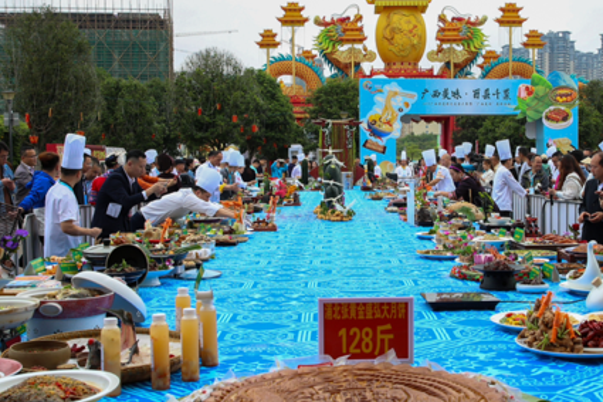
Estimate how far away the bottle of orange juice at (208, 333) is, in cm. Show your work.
Edge pixels: (205, 290), (210, 367)
Actual size ≈ 31.1 cm
Apparent size = √((210 − 205)² + (367 − 290)²) = 77 px
Focal length ≈ 700 px
Distance from the camera = focal length × actual size ÷ apparent size = 700 × 31.1 ÷ 77 = 282.7 cm
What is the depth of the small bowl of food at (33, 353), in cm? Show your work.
Edge pixels: (3, 354), (70, 355)
Actual size ≈ 25.0 cm
Apparent size = √((70 − 3)² + (355 − 354)²) = 67 px
Distance from the camera = focal length × actual size ÷ apparent size = 700 × 25.0 ÷ 67 = 261.2 cm
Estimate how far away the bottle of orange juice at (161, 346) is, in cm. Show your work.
Edge pixels: (158, 313), (161, 390)
Actual size ≈ 28.2 cm
Apparent size = √((161 − 158)² + (390 − 313)²) = 77 px
Distance from the camera = focal length × actual size ÷ apparent size = 700 × 28.2 ÷ 77 = 256.4 cm
